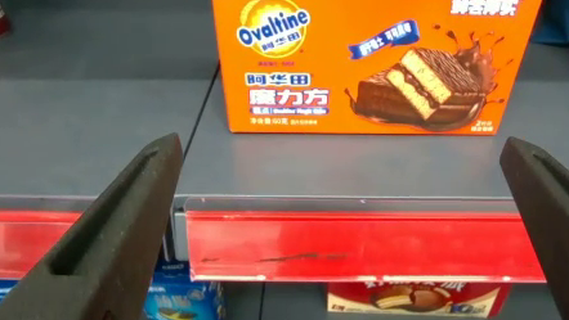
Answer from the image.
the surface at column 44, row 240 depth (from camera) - 25.4cm
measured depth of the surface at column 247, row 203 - 24.3cm
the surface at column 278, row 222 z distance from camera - 24.3cm
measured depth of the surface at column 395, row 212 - 23.7cm
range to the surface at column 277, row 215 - 24.2cm
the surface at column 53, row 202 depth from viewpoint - 24.9cm
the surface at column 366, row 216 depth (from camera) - 23.8cm
